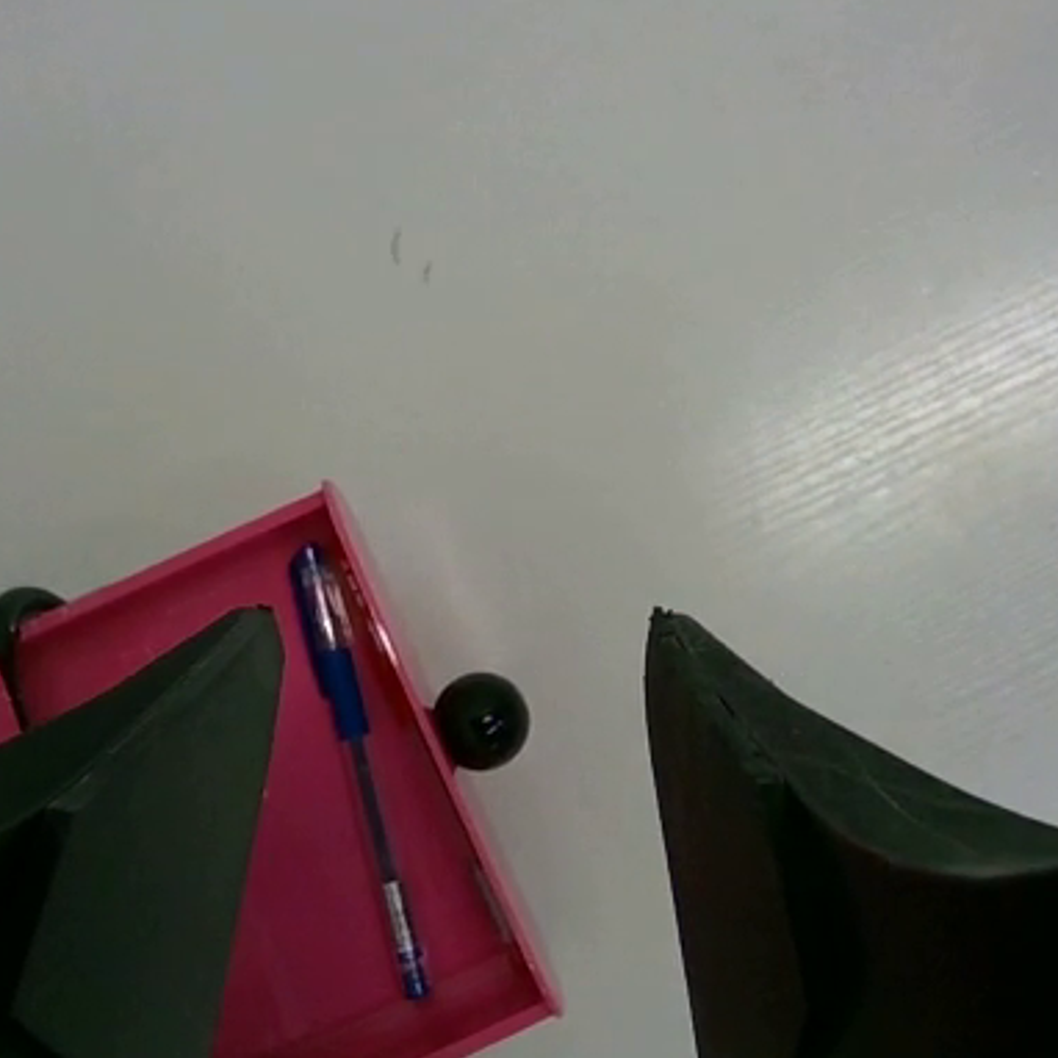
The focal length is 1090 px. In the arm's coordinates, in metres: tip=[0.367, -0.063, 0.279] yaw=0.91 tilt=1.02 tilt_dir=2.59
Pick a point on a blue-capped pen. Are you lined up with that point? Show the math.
Blue-capped pen: at (314, 583)
Going straight down, the gripper lands at: (597, 647)
Offset right in the image: about -0.084 m
Offset up in the image: about 0.021 m
Image right, in the arm's axes = (cos(yaw), sin(yaw)) = (cos(0.91), sin(0.91)) = (0.614, 0.790)
Image up, in the arm's axes = (-sin(yaw), cos(yaw)) = (-0.790, 0.614)
Move = offset right * image right + offset up * image up = -0.084 * (0.614, 0.790) + 0.021 * (-0.790, 0.614) = (-0.068, -0.053) m
New position = tip + move = (0.367, -0.063) + (-0.068, -0.053) = (0.299, -0.116) m
Distance to move = sqrt((-0.068)^2 + (-0.053)^2) = 0.086 m
Lined up (within 0.02 m)? 0.086 >= 0.02, so no
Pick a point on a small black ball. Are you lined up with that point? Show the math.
Small black ball: at (480, 707)
Going straight down, the gripper lands at: (597, 647)
Offset right in the image: about -0.030 m
Offset up in the image: about -0.018 m
Image right, in the arm's axes = (cos(yaw), sin(yaw)) = (cos(0.91), sin(0.91)) = (0.614, 0.790)
Image up, in the arm's axes = (-sin(yaw), cos(yaw)) = (-0.790, 0.614)
Move = offset right * image right + offset up * image up = -0.030 * (0.614, 0.790) + (-0.018) * (-0.790, 0.614) = (-0.004, -0.035) m
New position = tip + move = (0.367, -0.063) + (-0.004, -0.035) = (0.363, -0.098) m
Distance to move = sqrt((-0.004)^2 + (-0.035)^2) = 0.035 m
Lined up (within 0.02 m)? 0.035 >= 0.02, so no
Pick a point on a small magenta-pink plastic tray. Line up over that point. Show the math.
Small magenta-pink plastic tray: at (319, 1037)
Going straight down, the gripper lands at: (597, 647)
Offset right in the image: about -0.084 m
Offset up in the image: about -0.123 m
Image right, in the arm's axes = (cos(yaw), sin(yaw)) = (cos(0.91), sin(0.91)) = (0.614, 0.790)
Image up, in the arm's axes = (-sin(yaw), cos(yaw)) = (-0.790, 0.614)
Move = offset right * image right + offset up * image up = -0.084 * (0.614, 0.790) + (-0.123) * (-0.790, 0.614) = (0.046, -0.142) m
New position = tip + move = (0.367, -0.063) + (0.046, -0.142) = (0.413, -0.205) m
Distance to move = sqrt(0.046^2 + (-0.142)^2) = 0.149 m
Lined up before moving (within 0.02 m)? 0.149 >= 0.02, so no
